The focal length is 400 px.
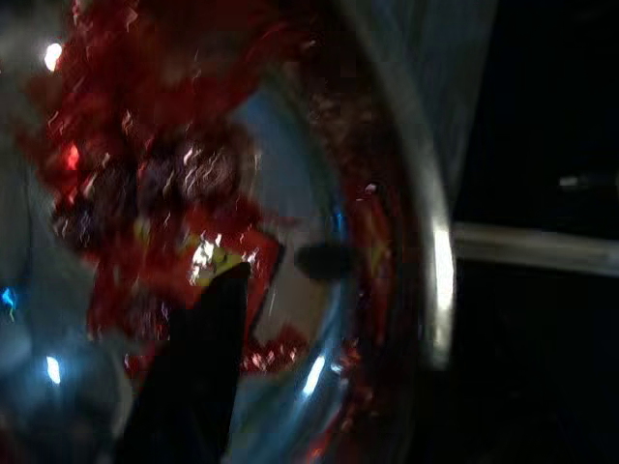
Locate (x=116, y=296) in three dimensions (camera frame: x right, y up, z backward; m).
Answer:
(-0.070, -0.023, -0.140)

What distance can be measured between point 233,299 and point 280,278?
4.1 cm

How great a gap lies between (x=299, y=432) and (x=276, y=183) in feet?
0.272

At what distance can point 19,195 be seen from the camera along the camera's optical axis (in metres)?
0.135

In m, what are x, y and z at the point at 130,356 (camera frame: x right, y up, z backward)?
(-0.066, -0.045, -0.142)

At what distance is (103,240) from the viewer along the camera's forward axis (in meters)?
0.137

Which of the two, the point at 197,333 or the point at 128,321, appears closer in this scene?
the point at 197,333

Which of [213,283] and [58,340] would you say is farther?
[58,340]

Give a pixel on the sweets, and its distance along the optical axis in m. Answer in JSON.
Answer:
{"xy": [154, 183], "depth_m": 0.126}

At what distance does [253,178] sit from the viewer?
4.98 inches

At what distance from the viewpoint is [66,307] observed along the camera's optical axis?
14.4 cm

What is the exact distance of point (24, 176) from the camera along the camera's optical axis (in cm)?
13.3

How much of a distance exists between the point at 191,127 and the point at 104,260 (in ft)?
0.191

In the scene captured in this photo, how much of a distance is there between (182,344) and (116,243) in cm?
7.9

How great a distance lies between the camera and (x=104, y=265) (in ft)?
0.458

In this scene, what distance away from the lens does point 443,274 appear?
3.00 inches

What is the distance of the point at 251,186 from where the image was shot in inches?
4.99
